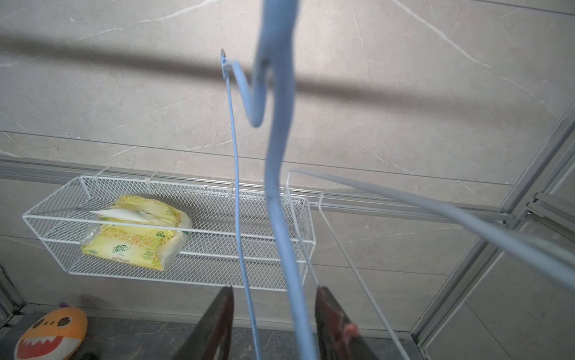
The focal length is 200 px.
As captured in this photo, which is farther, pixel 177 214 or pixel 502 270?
pixel 502 270

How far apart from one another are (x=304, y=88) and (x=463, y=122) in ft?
0.953

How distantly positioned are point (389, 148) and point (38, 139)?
0.654m

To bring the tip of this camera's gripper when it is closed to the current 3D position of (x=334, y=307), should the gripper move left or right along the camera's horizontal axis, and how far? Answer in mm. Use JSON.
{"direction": "right", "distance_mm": 21}

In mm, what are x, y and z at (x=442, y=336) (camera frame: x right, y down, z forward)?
(463, 405, 561)

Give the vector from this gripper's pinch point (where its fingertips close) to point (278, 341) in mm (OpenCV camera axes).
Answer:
(2, 365, 460)

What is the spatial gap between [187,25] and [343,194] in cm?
38.0

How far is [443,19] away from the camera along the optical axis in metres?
0.288

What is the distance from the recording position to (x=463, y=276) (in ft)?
1.646

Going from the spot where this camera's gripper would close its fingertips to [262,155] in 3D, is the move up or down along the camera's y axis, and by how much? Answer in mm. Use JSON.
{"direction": "up", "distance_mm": 94}

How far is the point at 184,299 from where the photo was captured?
55.3 cm

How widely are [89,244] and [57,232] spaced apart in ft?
0.266

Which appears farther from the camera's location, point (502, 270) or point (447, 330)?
point (447, 330)

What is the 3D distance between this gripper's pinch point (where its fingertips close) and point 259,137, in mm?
300

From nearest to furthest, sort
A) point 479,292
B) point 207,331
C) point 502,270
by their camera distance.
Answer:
1. point 207,331
2. point 502,270
3. point 479,292

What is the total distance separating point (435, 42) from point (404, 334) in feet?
2.368

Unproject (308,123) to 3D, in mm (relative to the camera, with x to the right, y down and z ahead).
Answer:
(56, -93, 355)

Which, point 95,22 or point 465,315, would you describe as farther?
point 465,315

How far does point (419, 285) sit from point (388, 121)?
44.0cm

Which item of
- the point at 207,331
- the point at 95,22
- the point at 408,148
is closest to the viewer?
the point at 207,331

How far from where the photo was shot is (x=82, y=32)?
297 mm

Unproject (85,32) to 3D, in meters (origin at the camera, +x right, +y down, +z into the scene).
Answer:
(-0.283, -0.203, 0.297)

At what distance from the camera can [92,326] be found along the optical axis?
535 mm

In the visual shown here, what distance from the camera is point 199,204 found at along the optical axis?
0.405 meters

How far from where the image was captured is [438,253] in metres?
0.488

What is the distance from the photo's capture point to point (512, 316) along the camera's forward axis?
0.427 meters

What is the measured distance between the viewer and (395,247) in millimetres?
478
